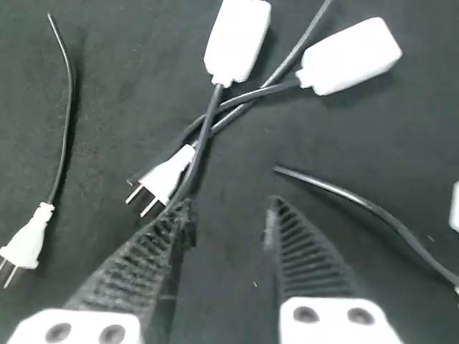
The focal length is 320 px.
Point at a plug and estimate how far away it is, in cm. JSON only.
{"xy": [161, 179], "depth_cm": 20.2}
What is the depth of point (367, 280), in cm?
18.9
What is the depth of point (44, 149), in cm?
22.1
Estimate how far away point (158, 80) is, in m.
0.221
